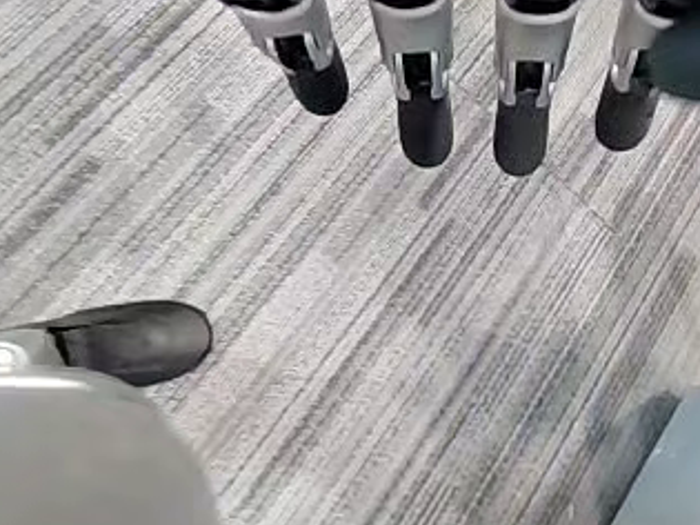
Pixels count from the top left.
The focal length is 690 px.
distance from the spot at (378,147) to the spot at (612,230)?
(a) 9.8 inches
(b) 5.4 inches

a

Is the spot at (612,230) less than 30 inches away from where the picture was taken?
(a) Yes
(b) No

a

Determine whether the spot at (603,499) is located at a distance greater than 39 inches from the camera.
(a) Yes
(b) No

b

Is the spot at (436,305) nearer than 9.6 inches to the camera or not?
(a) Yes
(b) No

b

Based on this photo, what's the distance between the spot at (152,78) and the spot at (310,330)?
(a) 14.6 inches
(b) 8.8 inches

b

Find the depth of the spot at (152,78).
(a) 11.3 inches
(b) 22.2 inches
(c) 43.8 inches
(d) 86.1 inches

b

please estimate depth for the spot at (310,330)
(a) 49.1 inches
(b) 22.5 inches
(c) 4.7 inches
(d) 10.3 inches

b

